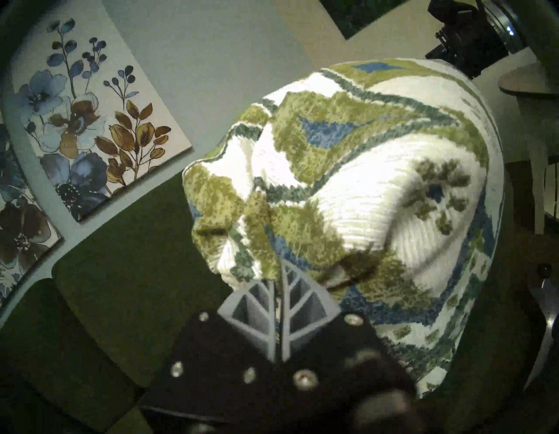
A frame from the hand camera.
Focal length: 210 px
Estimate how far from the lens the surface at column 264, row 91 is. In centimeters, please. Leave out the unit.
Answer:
128.3
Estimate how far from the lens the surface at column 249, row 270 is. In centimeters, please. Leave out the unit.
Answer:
12.6
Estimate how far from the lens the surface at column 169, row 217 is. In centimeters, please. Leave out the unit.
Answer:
61.3
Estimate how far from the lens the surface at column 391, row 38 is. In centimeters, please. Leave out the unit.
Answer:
108.9
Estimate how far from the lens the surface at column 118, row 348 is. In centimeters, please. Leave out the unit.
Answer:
47.2
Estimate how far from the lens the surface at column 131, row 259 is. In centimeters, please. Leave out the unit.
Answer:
54.0
